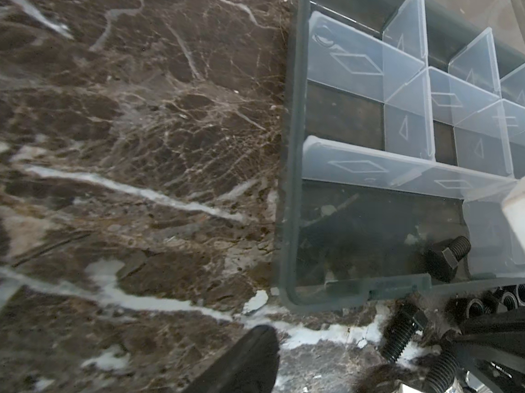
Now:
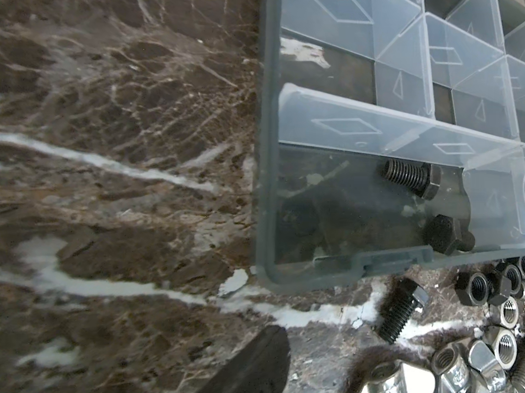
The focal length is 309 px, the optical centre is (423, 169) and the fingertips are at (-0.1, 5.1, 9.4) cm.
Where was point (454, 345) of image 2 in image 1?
[451, 367]
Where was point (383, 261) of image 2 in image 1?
[386, 286]
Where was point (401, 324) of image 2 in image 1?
[402, 345]
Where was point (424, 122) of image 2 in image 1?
[425, 164]
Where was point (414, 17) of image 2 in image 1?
[418, 70]
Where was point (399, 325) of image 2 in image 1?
[400, 346]
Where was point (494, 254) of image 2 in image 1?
[490, 282]
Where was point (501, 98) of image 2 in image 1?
[498, 135]
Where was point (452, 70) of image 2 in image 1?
[454, 110]
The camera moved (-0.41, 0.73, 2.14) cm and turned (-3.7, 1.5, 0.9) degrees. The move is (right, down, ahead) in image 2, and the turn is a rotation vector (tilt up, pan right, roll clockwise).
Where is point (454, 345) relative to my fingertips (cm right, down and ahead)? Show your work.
Same point in image 1: (451, 367)
Lens distortion: small
With the camera's turn undone = (451, 367) rotated by (3.7, -1.5, -0.9) degrees = (445, 339)
Parallax in x = 445 - 454 = -9 px, too small to triangulate
Depth ~ 19.1 cm
Right of the camera ~ 1.9 cm
Down from the camera ~ 10.2 cm
Offset = (right, down, depth) - fingertips = (1.9, 10.2, 19.1) - (-0.1, 5.1, 9.4) = (2.0, 5.1, 9.7) cm
Between the fingers? no
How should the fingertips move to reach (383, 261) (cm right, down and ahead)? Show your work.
Same point in image 1: (386, 286)
Lens distortion: small
With the camera's turn undone = (386, 286) rotated by (3.7, -1.5, -0.9) degrees = (380, 265)
Parallax in y = 265 - 261 = 4 px, too small to triangulate
Depth ~ 13.3 cm
Right of the camera ~ -1.7 cm
Down from the camera ~ 3.7 cm
Offset = (right, down, depth) - fingertips = (-1.7, 3.7, 13.3) - (-0.1, 5.1, 9.4) = (-1.6, -1.4, 3.9) cm
Between the fingers? no
